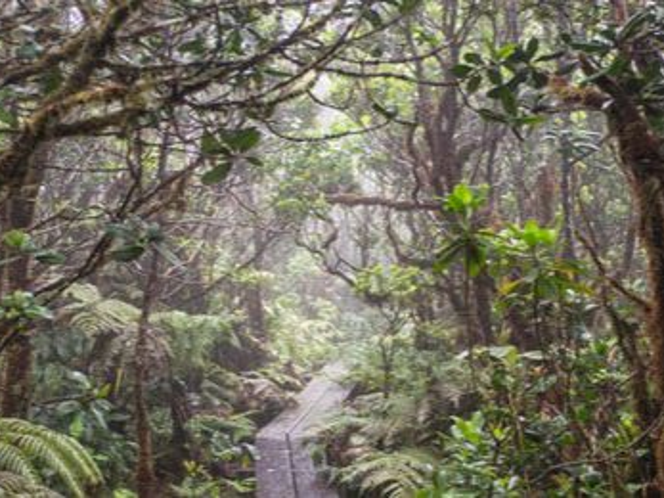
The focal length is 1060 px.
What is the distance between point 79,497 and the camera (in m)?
4.62

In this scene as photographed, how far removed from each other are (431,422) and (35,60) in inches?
190

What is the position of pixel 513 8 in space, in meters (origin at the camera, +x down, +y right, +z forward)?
(-1.52, 1.15, 6.69)

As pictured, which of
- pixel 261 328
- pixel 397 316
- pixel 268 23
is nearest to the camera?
pixel 268 23

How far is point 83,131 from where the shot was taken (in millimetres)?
2128

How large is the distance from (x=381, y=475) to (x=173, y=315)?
132 inches

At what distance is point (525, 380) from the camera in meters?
4.26

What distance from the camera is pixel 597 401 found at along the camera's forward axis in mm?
3381

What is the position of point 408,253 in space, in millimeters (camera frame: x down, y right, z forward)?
(39, 633, 8707)

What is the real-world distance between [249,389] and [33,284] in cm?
481

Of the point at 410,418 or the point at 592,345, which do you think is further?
the point at 410,418

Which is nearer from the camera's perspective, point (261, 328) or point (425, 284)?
point (425, 284)

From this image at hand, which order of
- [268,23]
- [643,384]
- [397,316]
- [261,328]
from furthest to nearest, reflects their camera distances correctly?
[261,328] → [397,316] → [268,23] → [643,384]

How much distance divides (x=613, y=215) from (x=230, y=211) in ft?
16.1

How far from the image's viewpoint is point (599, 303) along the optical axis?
119 inches

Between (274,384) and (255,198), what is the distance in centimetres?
266

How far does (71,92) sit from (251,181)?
6808 millimetres

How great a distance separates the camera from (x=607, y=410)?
3.33m

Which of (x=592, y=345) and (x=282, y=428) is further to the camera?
(x=282, y=428)

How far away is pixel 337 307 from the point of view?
17156 mm

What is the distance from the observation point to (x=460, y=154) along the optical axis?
23.5 feet

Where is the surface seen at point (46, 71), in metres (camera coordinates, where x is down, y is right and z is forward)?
(-0.40, -0.65, 2.41)

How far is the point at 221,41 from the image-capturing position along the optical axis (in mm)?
2740
